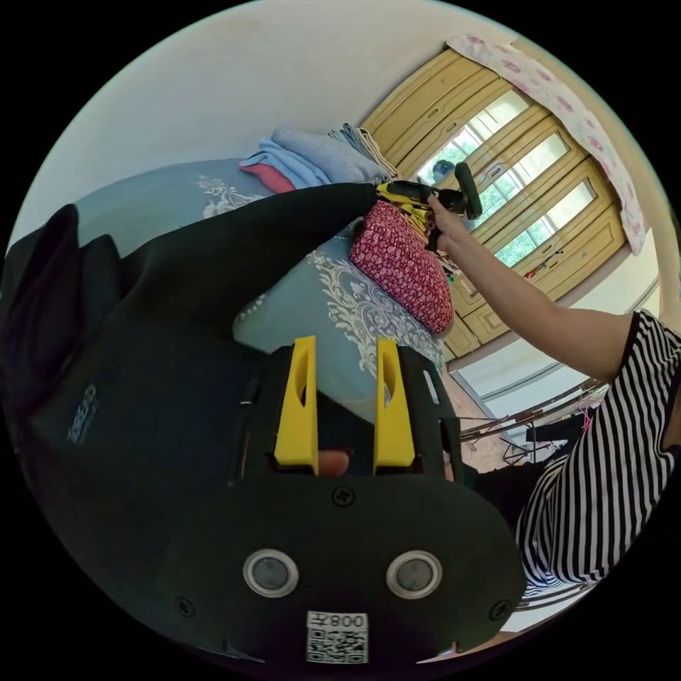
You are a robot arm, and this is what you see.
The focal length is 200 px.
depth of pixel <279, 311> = 0.35 metres.
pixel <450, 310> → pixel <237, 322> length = 0.64 metres.
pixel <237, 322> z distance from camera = 0.29 metres.
